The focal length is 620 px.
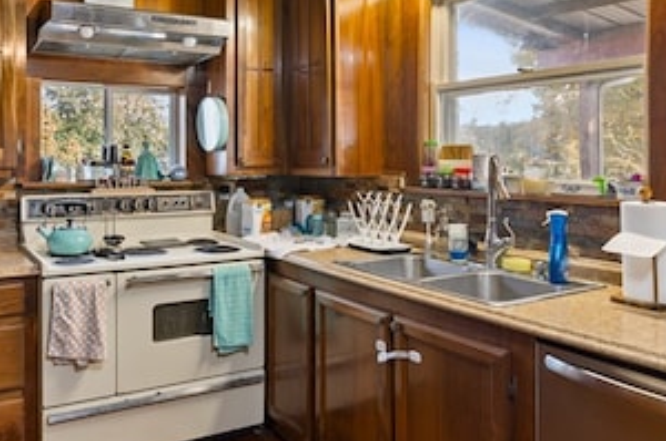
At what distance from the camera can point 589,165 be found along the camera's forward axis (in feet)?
8.48

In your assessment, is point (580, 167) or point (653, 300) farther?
point (580, 167)

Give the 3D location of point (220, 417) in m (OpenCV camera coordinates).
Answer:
(-0.55, 0.91, 2.95)

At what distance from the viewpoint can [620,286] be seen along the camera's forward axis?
7.60 ft

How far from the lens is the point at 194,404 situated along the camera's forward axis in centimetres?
286

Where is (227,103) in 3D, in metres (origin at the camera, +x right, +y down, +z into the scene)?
(-0.58, -0.64, 3.21)

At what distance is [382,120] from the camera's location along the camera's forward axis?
10.8ft

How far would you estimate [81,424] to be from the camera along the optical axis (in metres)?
2.54

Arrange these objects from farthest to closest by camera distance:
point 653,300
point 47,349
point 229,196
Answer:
point 229,196 → point 47,349 → point 653,300

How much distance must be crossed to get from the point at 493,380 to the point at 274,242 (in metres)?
1.47

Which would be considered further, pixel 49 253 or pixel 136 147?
pixel 136 147

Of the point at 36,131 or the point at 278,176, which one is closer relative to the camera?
the point at 36,131

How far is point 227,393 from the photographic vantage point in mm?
2962

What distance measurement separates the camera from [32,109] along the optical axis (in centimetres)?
290

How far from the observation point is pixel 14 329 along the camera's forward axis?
237cm

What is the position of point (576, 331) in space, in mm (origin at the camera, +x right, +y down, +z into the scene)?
(608, 274, 1781)

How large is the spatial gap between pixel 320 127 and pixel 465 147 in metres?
0.74

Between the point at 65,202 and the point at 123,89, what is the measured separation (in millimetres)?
717

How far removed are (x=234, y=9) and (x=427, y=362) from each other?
2.08 metres

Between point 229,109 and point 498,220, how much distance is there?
4.72 feet

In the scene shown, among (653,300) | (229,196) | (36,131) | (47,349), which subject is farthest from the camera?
(229,196)

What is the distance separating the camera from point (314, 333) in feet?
8.95

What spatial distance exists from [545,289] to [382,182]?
118 centimetres
